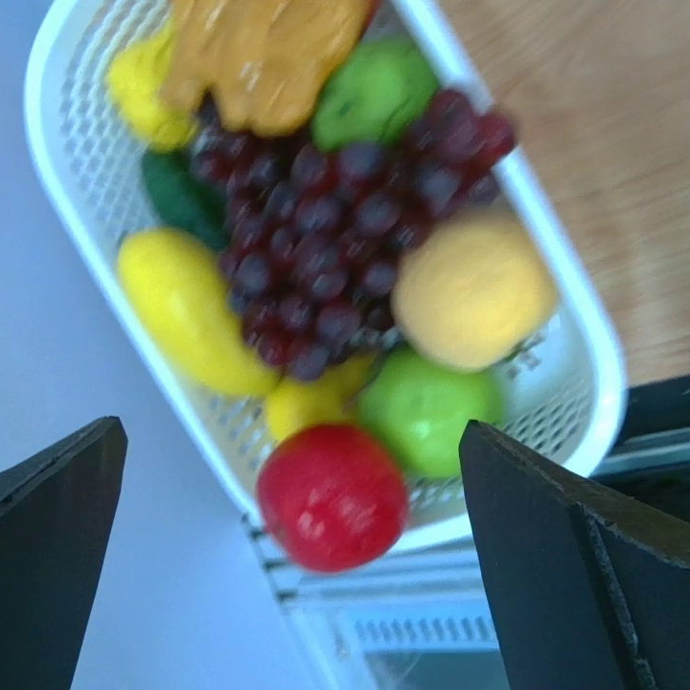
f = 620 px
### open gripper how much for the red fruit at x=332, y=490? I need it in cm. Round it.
8

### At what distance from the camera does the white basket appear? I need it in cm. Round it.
34

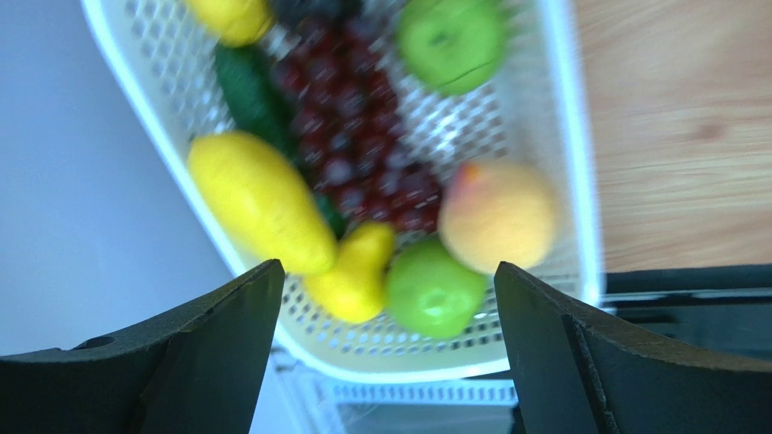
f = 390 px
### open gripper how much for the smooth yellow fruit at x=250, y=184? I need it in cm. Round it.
6

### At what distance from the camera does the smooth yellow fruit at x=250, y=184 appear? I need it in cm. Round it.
24

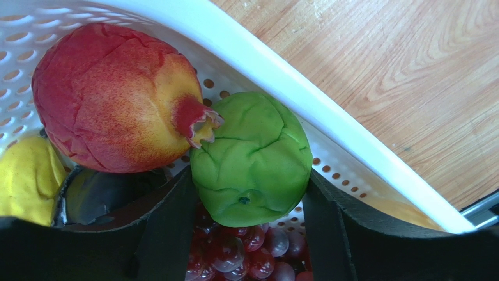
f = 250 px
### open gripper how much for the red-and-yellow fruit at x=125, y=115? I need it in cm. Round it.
6

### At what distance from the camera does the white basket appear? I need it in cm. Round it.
6

